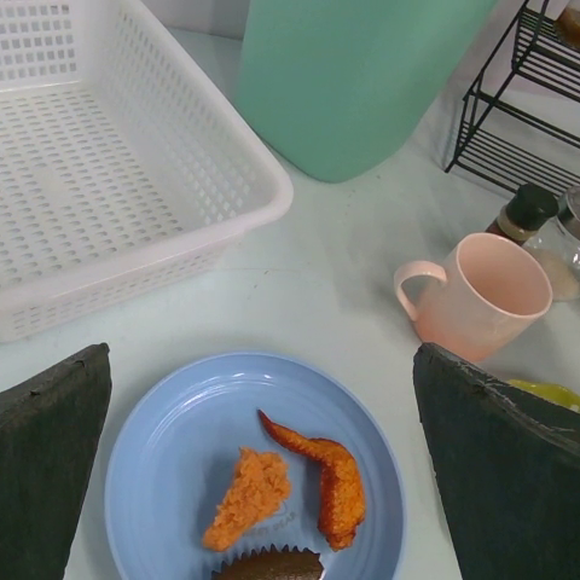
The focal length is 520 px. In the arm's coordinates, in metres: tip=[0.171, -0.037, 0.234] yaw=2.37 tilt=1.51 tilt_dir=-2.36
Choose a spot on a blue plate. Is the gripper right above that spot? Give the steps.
Blue plate: pixel (186, 429)
Going straight down, the gripper lands at: (178, 530)
Gap right in the image ≈ 0.000 m
Gap up in the image ≈ 0.066 m
Image right, in the arm's axes = (cos(yaw), sin(yaw)) = (cos(2.37), sin(2.37)) = (-0.717, 0.697)
Image up, in the arm's axes = (-sin(yaw), cos(yaw)) = (-0.697, -0.717)
Move = gap right × image right + gap up × image up = 0.000 × (-0.717, 0.697) + 0.066 × (-0.697, -0.717) = (-0.046, -0.047) m
Target = tip + move = (0.171, -0.037) + (-0.046, -0.047) = (0.125, -0.084) m
Length of the move = √((-0.046)² + (-0.047)²) = 0.066 m
Lined up (within 0.02 m)? 0.066 ≥ 0.02, so no
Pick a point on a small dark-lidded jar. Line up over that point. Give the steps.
Small dark-lidded jar: pixel (532, 208)
Going straight down, the gripper lands at: (178, 530)
Gap right in the image ≈ 0.285 m
Gap up in the image ≈ 0.266 m
Image right, in the arm's axes = (cos(yaw), sin(yaw)) = (cos(2.37), sin(2.37)) = (-0.717, 0.697)
Image up, in the arm's axes = (-sin(yaw), cos(yaw)) = (-0.697, -0.717)
Move = gap right × image right + gap up × image up = 0.285 × (-0.717, 0.697) + 0.266 × (-0.697, -0.717) = (-0.390, 0.008) m
Target = tip + move = (0.171, -0.037) + (-0.390, 0.008) = (-0.219, -0.029) m
Length of the move = √((-0.390)² + 0.008²) = 0.390 m
Lined up before moving (within 0.02 m)? 0.390 ≥ 0.02, so no
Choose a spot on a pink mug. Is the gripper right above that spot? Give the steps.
Pink mug: pixel (468, 290)
Going straight down, the gripper lands at: (178, 530)
Gap right in the image ≈ 0.201 m
Gap up in the image ≈ 0.168 m
Image right, in the arm's axes = (cos(yaw), sin(yaw)) = (cos(2.37), sin(2.37)) = (-0.717, 0.697)
Image up, in the arm's axes = (-sin(yaw), cos(yaw)) = (-0.697, -0.717)
Move = gap right × image right + gap up × image up = 0.201 × (-0.717, 0.697) + 0.168 × (-0.697, -0.717) = (-0.261, 0.020) m
Target = tip + move = (0.171, -0.037) + (-0.261, 0.020) = (-0.090, -0.017) m
Length of the move = √((-0.261)² + 0.020²) = 0.262 m
Lined up (within 0.02 m)? 0.262 ≥ 0.02, so no
